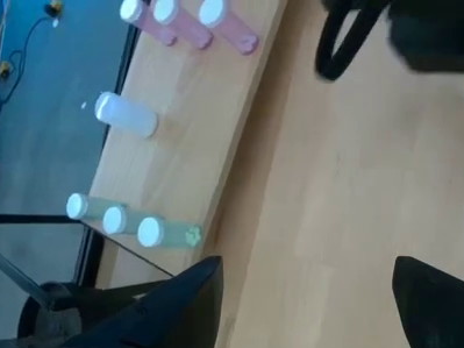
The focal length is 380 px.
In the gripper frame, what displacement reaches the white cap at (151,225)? Move the gripper 11.9cm left, 6.9cm down and 21.3cm forward.
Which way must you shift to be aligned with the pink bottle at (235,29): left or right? The pink bottle at (235,29)? left.
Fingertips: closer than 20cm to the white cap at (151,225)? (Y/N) N
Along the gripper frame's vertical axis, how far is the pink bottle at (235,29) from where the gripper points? The gripper should go 9.7cm up.
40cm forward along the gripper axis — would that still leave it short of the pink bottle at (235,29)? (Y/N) N
